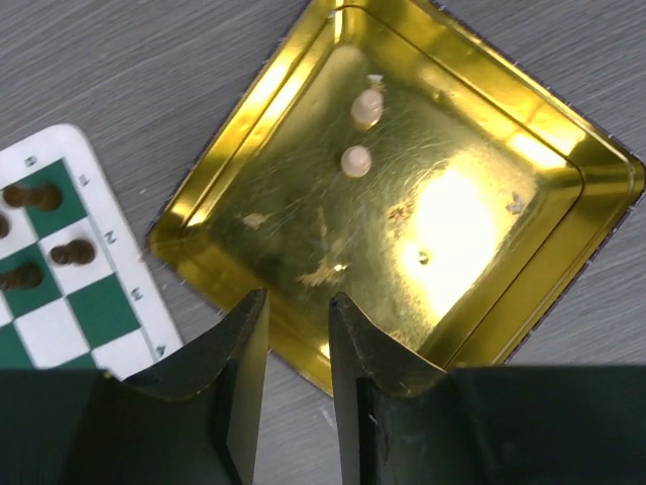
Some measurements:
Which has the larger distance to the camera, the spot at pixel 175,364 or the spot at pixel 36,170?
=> The spot at pixel 36,170
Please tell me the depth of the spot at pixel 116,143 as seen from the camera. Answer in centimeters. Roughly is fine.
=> 25 cm
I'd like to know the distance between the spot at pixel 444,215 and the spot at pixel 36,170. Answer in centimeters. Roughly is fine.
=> 24 cm
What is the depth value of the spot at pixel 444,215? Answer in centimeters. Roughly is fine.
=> 25 cm
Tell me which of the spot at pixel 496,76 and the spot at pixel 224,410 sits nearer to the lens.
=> The spot at pixel 224,410
